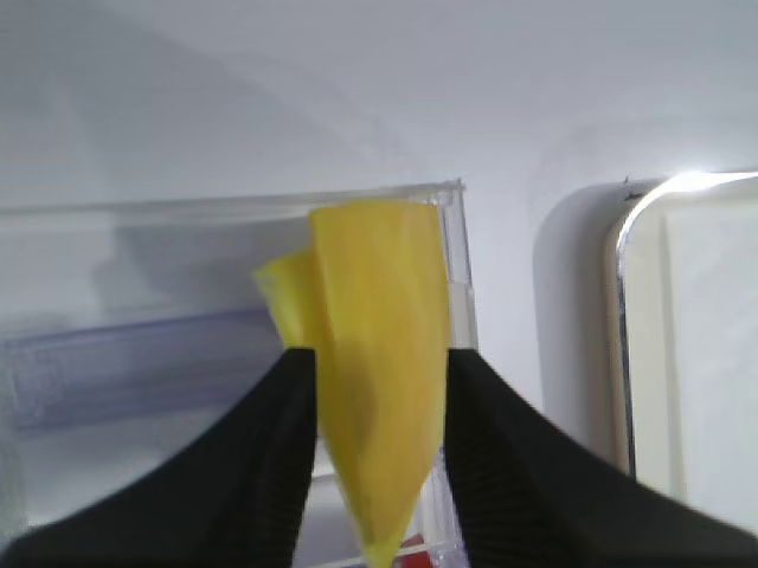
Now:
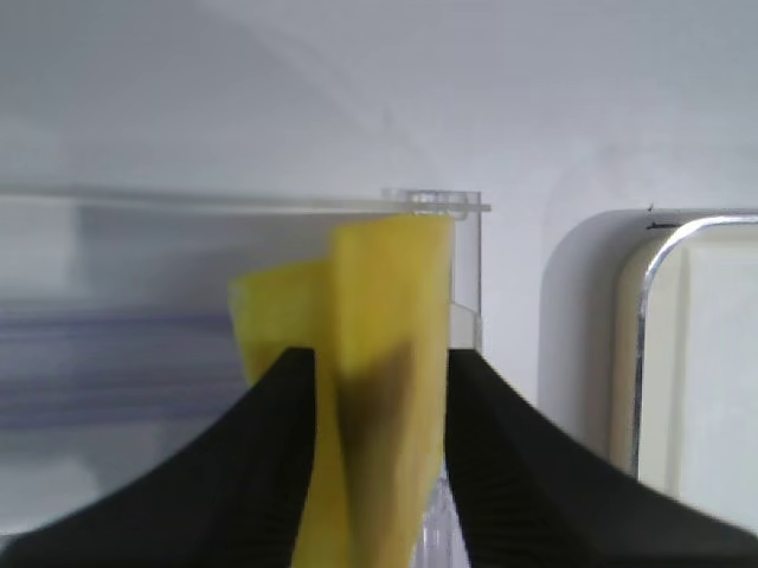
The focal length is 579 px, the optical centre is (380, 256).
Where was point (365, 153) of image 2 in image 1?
[357, 155]
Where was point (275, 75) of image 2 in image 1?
[272, 95]
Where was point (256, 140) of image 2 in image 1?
[260, 153]
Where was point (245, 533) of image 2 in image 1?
on the gripper
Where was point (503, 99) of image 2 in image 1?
[477, 96]
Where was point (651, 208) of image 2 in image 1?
[627, 181]
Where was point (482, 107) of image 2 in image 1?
[459, 104]
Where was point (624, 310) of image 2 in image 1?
[611, 276]
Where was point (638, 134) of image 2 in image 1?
[606, 114]
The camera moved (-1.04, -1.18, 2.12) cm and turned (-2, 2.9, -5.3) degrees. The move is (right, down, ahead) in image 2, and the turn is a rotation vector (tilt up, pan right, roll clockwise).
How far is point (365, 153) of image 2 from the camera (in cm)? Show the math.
In image 1: (357, 155)
Lens distortion: small
With the camera's turn undone = (357, 155) rotated by (2, -2.9, 5.3) degrees = (338, 131)
Disparity in x = 338 - 365 = -27 px
Pixels from centre = 338 - 380 = -42 px
Depth = (focal length * move right - pixels from centre * move ahead) / disparity = (579 * (-1.04) - (-42) * 2.12) / (-27) = (-602.16 - (-89.04)) / (-27) = -513.12 / (-27) = 19.0 cm
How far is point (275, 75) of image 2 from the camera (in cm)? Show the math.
In image 1: (272, 95)
Lens distortion: small
With the camera's turn undone = (272, 95) rotated by (2, -2.9, 5.3) degrees = (257, 60)
Disparity in x = 257 - 275 = -18 px
Pixels from centre = 257 - 380 = -123 px
Depth = (focal length * move right - pixels from centre * move ahead) / disparity = (579 * (-1.04) - (-123) * 2.12) / (-18) = (-602.16 - (-260.76)) / (-18) = -341.4 / (-18) = 19.0 cm
